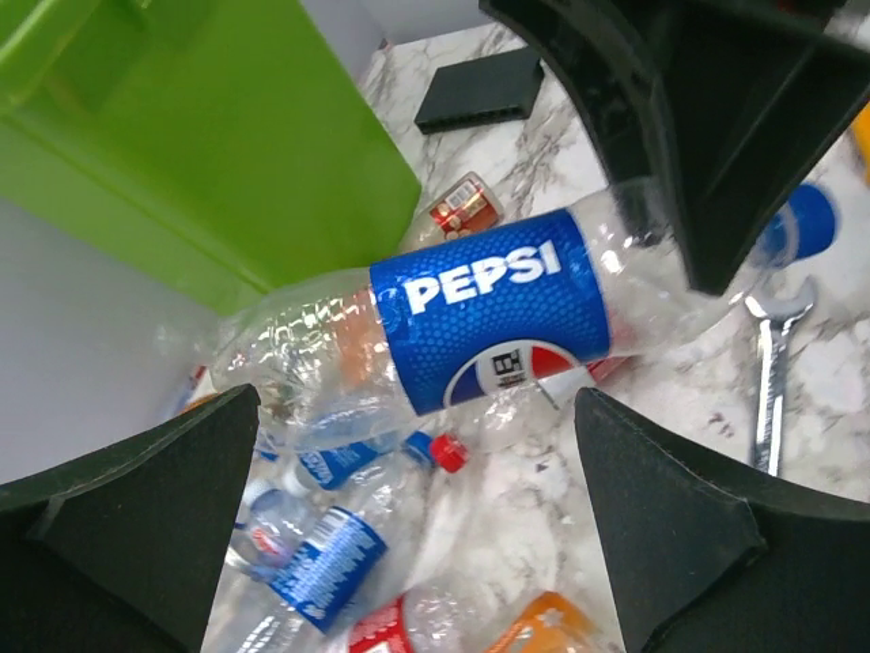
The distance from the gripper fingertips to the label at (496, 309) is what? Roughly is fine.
5 cm
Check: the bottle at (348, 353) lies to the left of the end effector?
yes
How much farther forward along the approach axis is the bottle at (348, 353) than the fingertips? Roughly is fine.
3 cm
